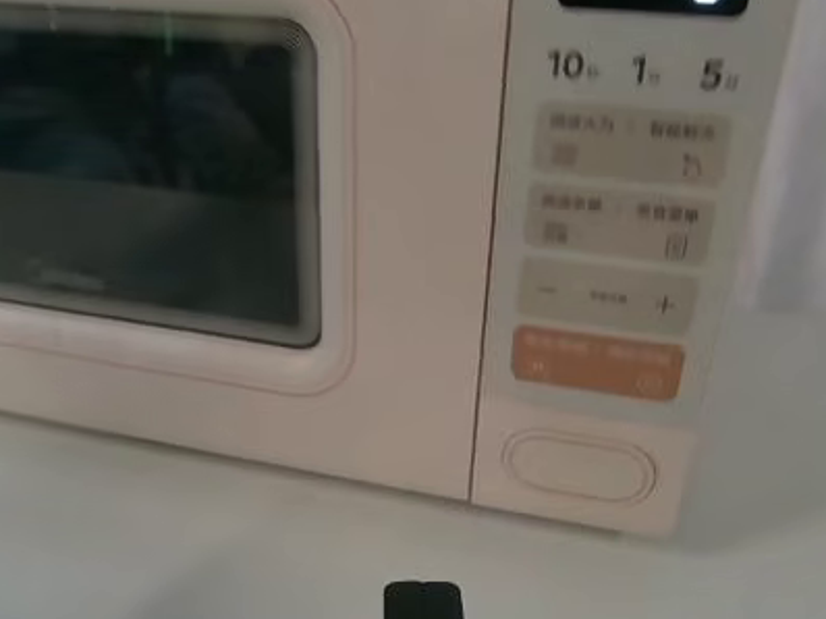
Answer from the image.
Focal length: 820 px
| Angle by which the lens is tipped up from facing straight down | 61 degrees |
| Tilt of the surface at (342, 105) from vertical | 1 degree |
